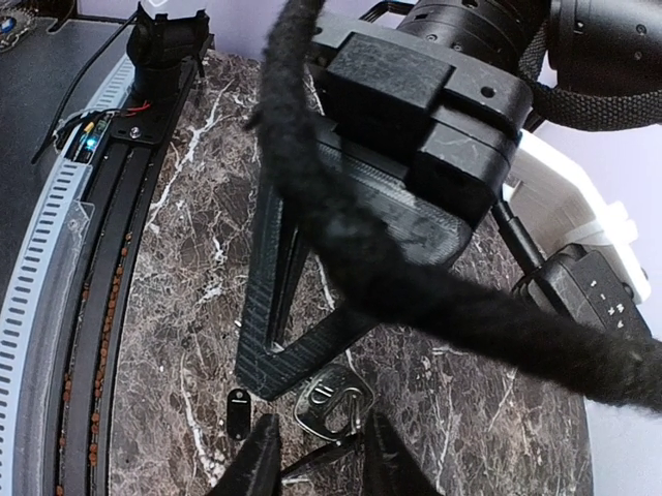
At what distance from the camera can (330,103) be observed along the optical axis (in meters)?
0.09

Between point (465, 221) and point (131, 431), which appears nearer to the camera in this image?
point (465, 221)

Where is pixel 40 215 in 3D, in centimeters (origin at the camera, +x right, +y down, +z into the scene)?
(-29.4, -3.5, 29.1)

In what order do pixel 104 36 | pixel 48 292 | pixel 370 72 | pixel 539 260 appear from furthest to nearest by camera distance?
1. pixel 104 36
2. pixel 48 292
3. pixel 539 260
4. pixel 370 72

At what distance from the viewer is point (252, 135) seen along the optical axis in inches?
17.97

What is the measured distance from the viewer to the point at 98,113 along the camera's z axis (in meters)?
0.37

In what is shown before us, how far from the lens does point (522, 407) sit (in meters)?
0.41

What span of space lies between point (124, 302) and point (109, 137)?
0.21m

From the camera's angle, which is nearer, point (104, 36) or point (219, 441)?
point (219, 441)

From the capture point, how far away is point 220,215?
38.1cm

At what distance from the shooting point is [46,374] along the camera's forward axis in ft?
0.76

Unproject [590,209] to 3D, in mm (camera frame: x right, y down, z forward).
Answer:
(77, -11, 81)

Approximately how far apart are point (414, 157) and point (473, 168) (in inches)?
0.62

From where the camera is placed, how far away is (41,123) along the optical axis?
0.34 metres

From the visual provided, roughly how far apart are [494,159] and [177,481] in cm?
31.8

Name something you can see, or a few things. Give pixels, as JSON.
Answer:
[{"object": "keyring", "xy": [333, 398]}]

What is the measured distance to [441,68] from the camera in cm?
6.9

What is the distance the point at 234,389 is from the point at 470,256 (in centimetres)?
39.1
